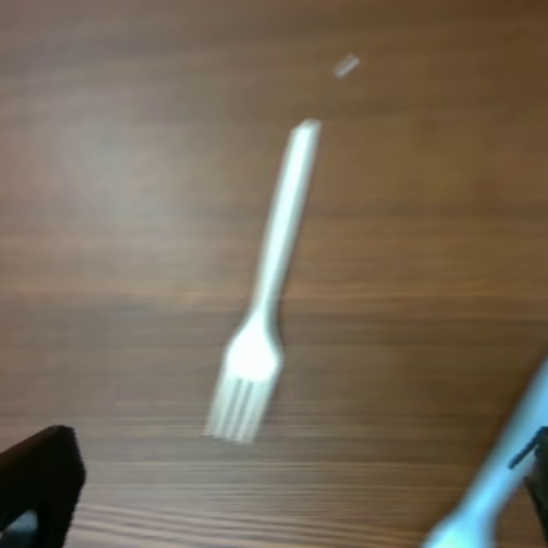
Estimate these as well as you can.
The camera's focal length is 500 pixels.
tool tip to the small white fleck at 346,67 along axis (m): 0.21
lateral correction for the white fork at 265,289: left
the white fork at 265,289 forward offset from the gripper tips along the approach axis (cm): 16
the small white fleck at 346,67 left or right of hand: right
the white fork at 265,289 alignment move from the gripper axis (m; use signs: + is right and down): (-0.02, 0.05)
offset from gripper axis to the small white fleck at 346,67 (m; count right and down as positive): (0.02, -0.06)
